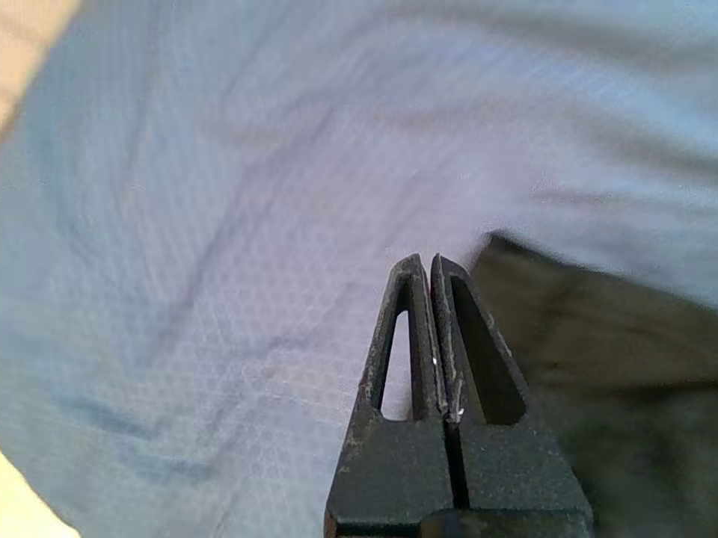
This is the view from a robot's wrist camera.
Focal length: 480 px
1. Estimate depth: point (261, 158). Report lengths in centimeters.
25.7
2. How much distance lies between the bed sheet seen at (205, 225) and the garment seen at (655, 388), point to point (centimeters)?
22.4
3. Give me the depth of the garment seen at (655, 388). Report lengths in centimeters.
16.8
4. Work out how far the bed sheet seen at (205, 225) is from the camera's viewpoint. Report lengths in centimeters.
26.4
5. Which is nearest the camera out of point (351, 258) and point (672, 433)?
point (672, 433)
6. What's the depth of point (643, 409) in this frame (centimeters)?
16.7
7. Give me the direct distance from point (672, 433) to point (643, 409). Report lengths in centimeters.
1.2
